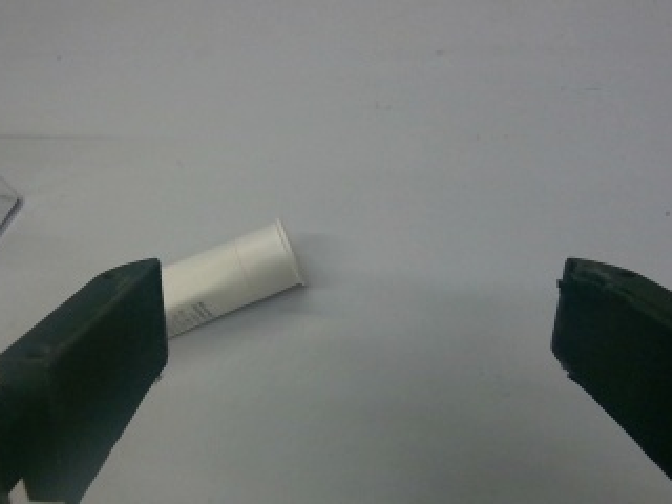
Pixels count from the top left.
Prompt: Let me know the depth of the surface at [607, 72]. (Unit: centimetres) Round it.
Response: 22 centimetres

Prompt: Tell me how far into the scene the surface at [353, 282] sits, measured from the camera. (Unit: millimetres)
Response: 174 millimetres

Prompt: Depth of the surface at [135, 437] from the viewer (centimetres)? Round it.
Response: 15 centimetres

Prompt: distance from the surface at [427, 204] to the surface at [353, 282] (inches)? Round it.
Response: 2 inches

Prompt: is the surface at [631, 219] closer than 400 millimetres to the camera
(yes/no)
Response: Yes

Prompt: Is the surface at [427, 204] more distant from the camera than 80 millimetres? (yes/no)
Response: Yes

